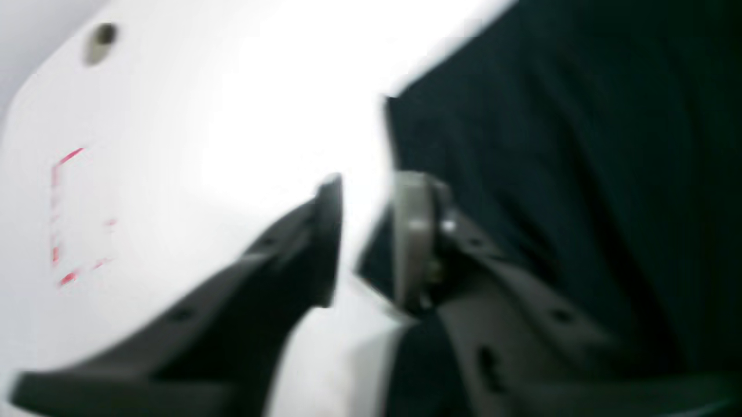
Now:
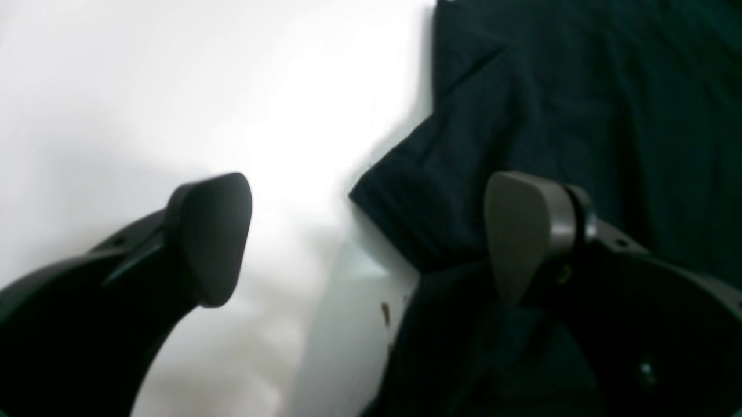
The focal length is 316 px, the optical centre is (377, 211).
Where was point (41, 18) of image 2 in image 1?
[152, 202]
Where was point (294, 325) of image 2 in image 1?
[331, 378]
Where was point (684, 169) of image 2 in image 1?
[657, 159]
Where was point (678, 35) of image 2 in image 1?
[622, 27]
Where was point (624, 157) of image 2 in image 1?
[585, 168]
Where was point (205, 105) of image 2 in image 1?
[247, 231]
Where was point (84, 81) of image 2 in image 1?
[180, 236]
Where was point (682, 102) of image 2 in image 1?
[640, 92]
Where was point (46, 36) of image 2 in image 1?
[156, 213]
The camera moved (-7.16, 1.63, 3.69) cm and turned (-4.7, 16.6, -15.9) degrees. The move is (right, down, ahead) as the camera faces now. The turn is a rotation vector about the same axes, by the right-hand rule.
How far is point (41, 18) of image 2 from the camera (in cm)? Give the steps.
In image 1: (152, 202)
Lens distortion: too large to triangulate
Estimated depth ≈ 17.7 cm
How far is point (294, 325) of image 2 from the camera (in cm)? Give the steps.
In image 1: (331, 378)
Lens distortion: small
Corrected for the turn = (331, 378) rotated by (4.7, -16.6, 15.9) degrees = (190, 329)
Parallax in x = 190 − 294 = -104 px
Pixels from centre = 190 − 377 = -187 px
Depth = (focal length × move right − pixels from centre × move ahead) / parallax = (316 × (-7.16) − (-187) × 3.69) / (-104) = (-2262.56 − (-690.03)) / (-104) = -1572.53 / (-104) = 15.1 cm
